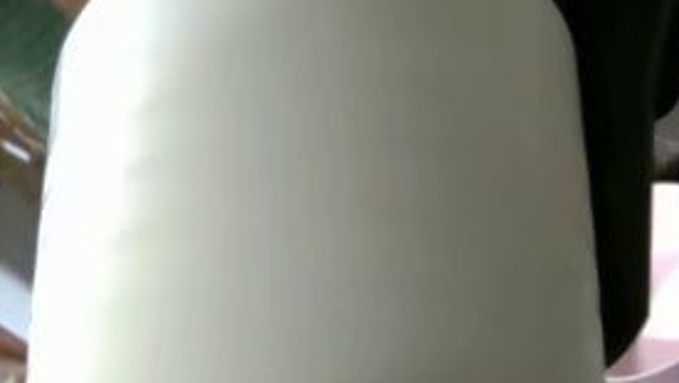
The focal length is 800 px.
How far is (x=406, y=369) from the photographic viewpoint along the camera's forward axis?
6.7cm

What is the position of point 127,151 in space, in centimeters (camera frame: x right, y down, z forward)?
(-2.1, -0.4, 7.9)

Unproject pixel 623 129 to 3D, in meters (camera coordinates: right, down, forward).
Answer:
(0.037, -0.008, 0.106)

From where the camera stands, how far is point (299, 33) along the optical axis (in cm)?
8.0

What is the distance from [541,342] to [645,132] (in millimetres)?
44

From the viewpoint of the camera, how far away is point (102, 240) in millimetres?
77

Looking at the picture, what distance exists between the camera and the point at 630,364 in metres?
0.45

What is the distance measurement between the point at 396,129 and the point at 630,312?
4.8 centimetres

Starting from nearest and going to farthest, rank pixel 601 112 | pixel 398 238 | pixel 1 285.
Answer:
pixel 398 238 < pixel 601 112 < pixel 1 285

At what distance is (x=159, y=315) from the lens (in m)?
0.07

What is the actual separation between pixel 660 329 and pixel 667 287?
0.079 ft

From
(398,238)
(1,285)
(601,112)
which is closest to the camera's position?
(398,238)

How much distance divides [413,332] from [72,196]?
0.127 ft

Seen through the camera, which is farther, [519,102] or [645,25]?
[645,25]

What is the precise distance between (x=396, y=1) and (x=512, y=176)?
0.02 metres

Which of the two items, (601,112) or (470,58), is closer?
(470,58)

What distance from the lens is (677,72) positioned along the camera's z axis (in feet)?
0.55

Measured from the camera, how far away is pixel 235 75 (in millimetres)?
79

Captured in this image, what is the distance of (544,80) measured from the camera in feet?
0.30

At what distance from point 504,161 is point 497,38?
15mm

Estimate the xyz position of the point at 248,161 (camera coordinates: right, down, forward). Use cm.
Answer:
(-0.9, -0.3, 7.5)

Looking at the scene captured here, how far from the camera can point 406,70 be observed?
8.0 centimetres
